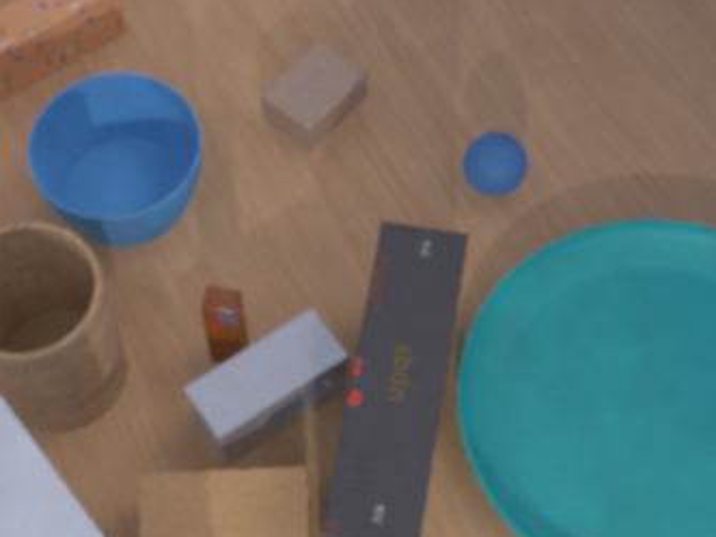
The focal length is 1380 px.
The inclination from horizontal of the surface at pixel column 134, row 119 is 73 deg.
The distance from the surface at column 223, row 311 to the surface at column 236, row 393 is 1.9 inches.
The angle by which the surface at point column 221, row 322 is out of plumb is 1 deg.
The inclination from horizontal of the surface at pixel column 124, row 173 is 0 deg.
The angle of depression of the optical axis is 61 deg.
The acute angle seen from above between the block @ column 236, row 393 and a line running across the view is 35 deg.
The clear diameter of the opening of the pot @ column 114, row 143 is 4.3 inches.
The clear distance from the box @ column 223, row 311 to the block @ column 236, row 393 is 0.5 inches.
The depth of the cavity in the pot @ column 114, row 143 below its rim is 2.2 inches.
